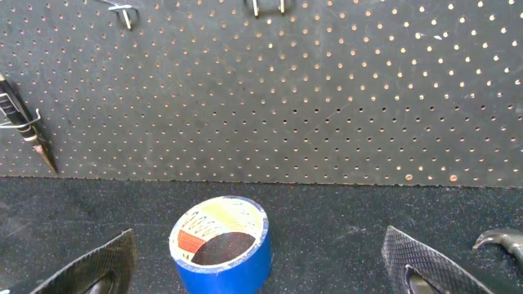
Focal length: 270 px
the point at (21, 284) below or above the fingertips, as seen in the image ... below
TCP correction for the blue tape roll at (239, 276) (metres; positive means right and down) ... (-0.019, 0.119)
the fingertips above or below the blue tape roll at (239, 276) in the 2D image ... above
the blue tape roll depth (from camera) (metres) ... 0.216
